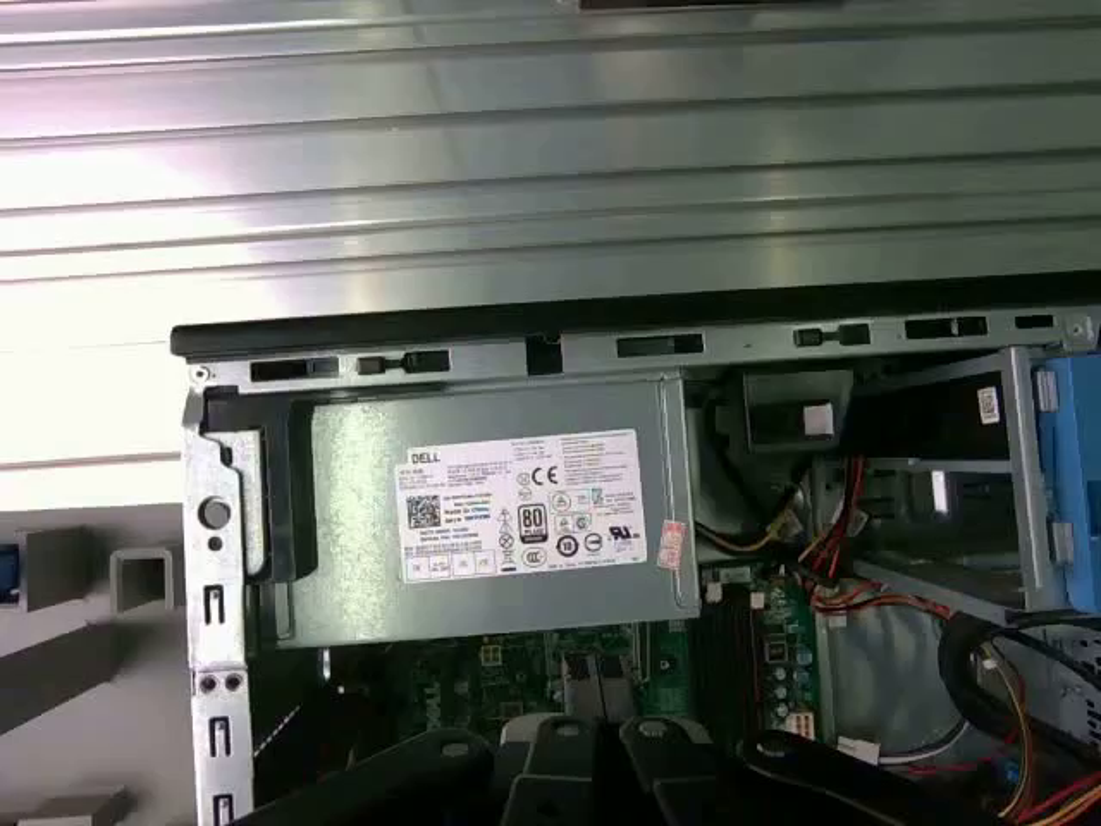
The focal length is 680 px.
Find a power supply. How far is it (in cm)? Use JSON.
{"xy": [498, 501], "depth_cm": 21.6}
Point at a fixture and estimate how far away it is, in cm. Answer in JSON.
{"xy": [71, 665], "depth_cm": 32.6}
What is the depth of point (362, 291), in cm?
37.7
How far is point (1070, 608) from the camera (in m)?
0.213
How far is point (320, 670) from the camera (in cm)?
29.1
